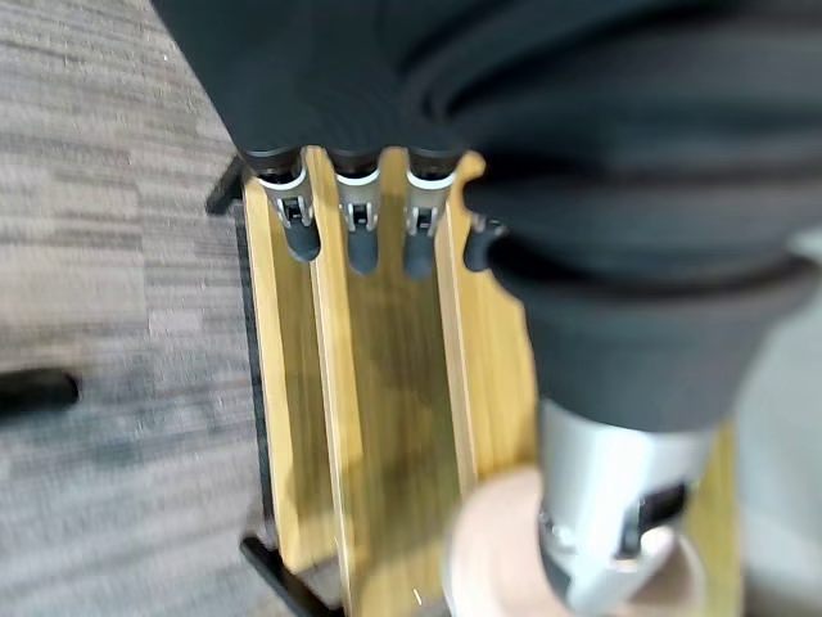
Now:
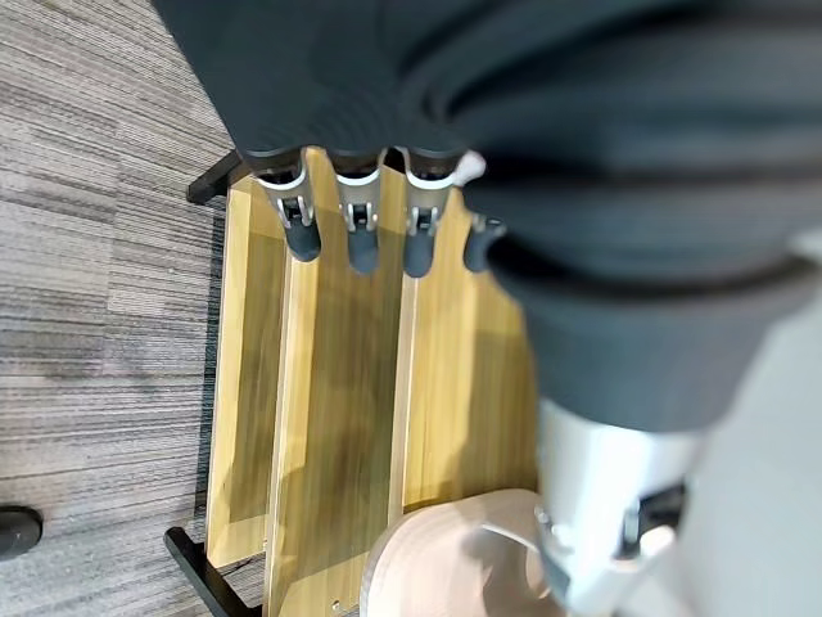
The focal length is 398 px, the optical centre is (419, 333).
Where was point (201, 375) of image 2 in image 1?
[249, 385]
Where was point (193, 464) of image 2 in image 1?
[255, 470]
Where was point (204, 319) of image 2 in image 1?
[243, 329]
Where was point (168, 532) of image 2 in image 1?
[243, 542]
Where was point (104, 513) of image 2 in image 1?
[178, 529]
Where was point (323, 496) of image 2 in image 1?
[383, 482]
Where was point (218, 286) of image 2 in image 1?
[251, 294]
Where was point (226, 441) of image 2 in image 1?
[282, 444]
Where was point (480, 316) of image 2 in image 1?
hidden
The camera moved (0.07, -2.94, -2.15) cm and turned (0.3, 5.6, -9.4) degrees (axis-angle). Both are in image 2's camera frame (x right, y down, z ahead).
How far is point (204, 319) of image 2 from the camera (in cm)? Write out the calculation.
Match in image 1: (243, 329)
Lens distortion: small
With the camera's turn undone = (243, 329) rotated by (-0.3, -5.6, 9.4) degrees = (198, 298)
Disparity in y = 298 - 319 = -21 px
Pixels from centre = 298 - 333 = -35 px
Depth = (focal length * move down - pixels from centre * move ahead) / disparity = (398 * (-2.94) - (-35) * (-2.15)) / (-21) = (-1170.12 - 75.25) / (-21) = -1245.37 / (-21) = 59.3 cm
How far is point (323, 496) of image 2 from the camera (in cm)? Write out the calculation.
Match in image 1: (383, 482)
Lens distortion: small
With the camera's turn undone = (383, 482) rotated by (-0.3, -5.6, 9.4) degrees = (319, 476)
Disparity in y = 476 - 496 = -20 px
Pixels from centre = 476 - 333 = 143 px
Depth = (focal length * move down - pixels from centre * move ahead) / disparity = (398 * (-2.94) - 143 * (-2.15)) / (-20) = (-1170.12 - (-307.45)) / (-20) = -862.67 / (-20) = 43.1 cm
